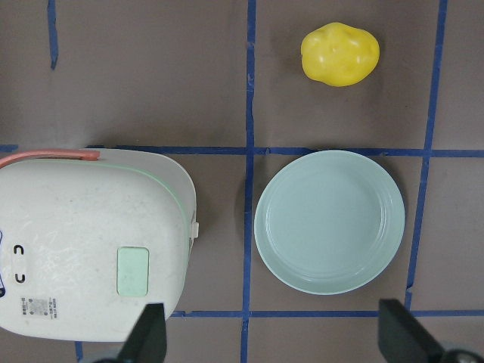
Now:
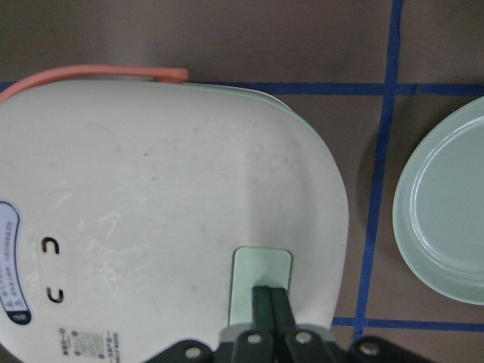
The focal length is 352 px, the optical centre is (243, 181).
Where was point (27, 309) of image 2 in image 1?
[3, 287]
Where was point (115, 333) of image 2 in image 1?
[54, 299]
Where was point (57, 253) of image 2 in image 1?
[22, 254]
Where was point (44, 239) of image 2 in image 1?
[15, 246]
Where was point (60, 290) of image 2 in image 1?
[23, 274]
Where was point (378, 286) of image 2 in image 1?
[256, 285]
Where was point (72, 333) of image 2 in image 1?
[29, 300]
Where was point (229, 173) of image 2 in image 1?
[113, 209]
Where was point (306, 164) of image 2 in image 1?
[153, 204]
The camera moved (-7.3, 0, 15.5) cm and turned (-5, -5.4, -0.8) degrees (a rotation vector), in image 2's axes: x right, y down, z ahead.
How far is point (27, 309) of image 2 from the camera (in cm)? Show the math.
Match in image 1: (3, 287)
Lens distortion: small
Corrected for the turn = (3, 287) rotated by (5, 5.4, 0.8) degrees = (52, 246)
Disparity in y = 246 - 309 = -63 px
Pixels from centre = 246 - 181 = 65 px
Depth = (focal length * move down - pixels from centre * move ahead) / disparity = (352 * 0 - 65 * 15.5) / (-63) = (0 - 1007.5) / (-63) = -1007.5 / (-63) = 16.0 cm
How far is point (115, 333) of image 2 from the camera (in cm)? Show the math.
Match in image 1: (54, 299)
Lens distortion: small
Corrected for the turn = (54, 299) rotated by (5, 5.4, 0.8) degrees = (97, 259)
Disparity in y = 259 - 333 = -74 px
Pixels from centre = 259 - 181 = 78 px
Depth = (focal length * move down - pixels from centre * move ahead) / disparity = (352 * 0 - 78 * 15.5) / (-74) = (0 - 1209) / (-74) = -1209 / (-74) = 16.3 cm
